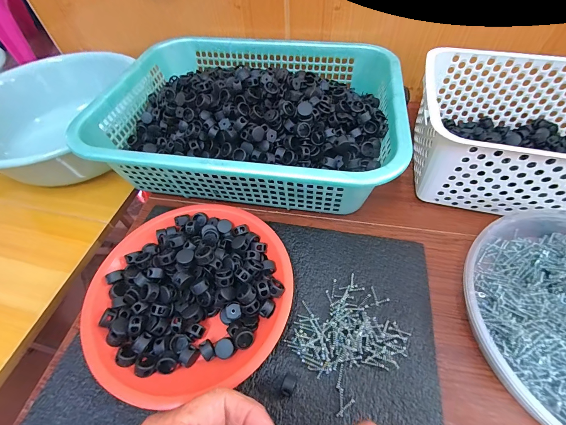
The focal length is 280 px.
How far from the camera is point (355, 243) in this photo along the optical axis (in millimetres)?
327

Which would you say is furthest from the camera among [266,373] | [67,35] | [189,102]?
[67,35]

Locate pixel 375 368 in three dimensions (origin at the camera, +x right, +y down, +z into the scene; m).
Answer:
(0.082, 0.139, 0.250)

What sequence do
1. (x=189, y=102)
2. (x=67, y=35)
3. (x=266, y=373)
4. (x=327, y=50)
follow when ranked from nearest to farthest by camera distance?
(x=266, y=373), (x=189, y=102), (x=327, y=50), (x=67, y=35)

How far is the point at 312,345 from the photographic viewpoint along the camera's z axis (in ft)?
0.84

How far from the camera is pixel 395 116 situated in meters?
0.32

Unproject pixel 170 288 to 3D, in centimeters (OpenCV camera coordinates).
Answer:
(-10.7, 7.2, 26.6)

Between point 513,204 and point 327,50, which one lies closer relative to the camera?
point 513,204

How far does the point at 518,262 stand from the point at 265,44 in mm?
457

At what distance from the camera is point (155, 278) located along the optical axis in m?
0.28

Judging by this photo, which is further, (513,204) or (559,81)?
(559,81)

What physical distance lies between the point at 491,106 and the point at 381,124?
0.22 m

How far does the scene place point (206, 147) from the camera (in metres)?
0.34

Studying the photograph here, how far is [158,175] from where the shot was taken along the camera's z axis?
34.6 centimetres

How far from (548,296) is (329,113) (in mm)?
288

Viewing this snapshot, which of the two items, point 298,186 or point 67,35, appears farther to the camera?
point 67,35

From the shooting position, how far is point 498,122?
43.0 cm

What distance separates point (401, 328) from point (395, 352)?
0.02 metres

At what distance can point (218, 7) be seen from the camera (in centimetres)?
45.1

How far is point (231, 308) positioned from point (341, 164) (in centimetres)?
19.6

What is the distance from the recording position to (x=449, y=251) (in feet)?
1.07

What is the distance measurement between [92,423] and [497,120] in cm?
61.0

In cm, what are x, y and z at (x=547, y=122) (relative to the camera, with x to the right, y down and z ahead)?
(38.0, -12.9, 40.3)
